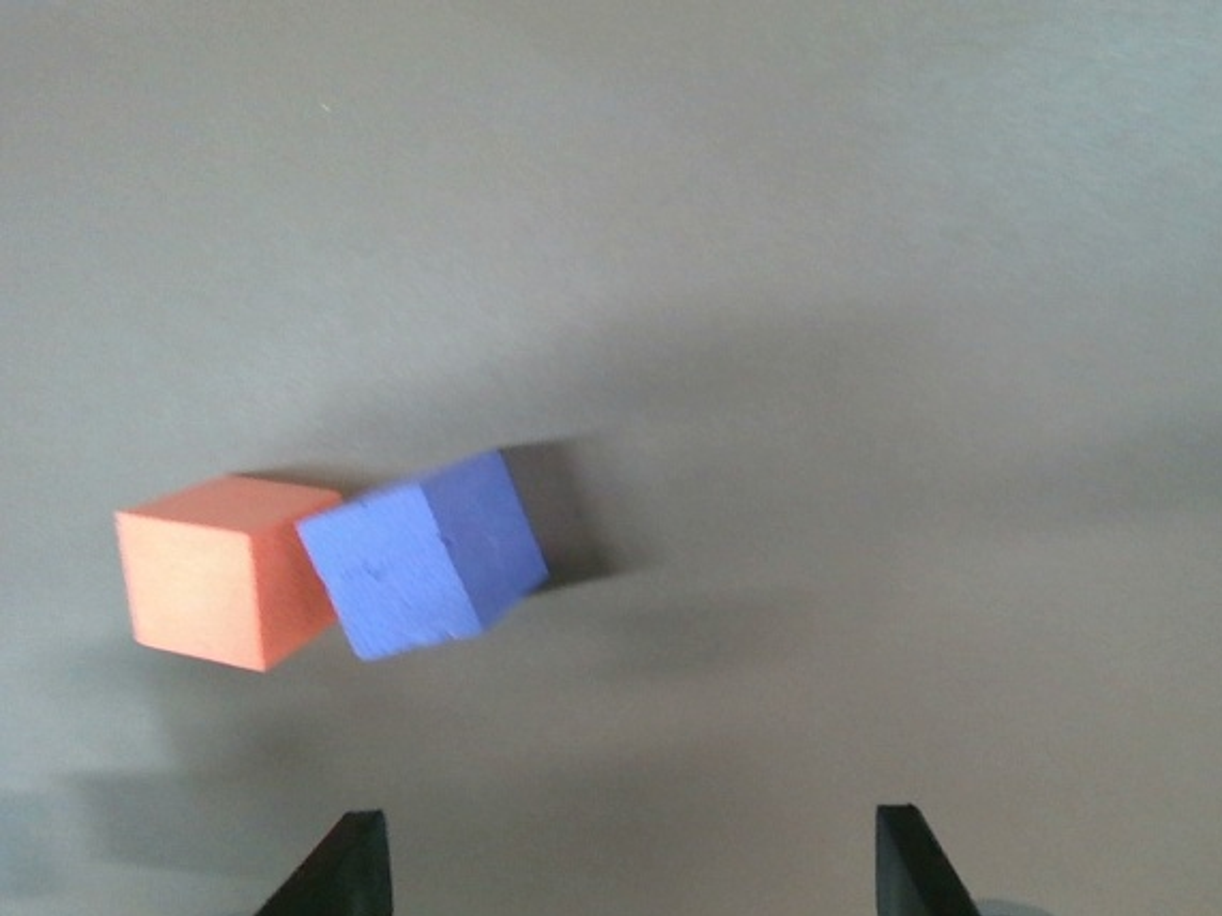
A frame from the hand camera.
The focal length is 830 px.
Would a person facing the camera see the purple block at (420, 561) to the left of the orange cube at (225, 589)? Answer in JSON.
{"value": "yes"}

If a robot misplaced the orange cube at (225, 589) onto the purple block at (420, 561)'s location, which direction in the image fixes it, left or right? Answer in JSON.
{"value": "left"}

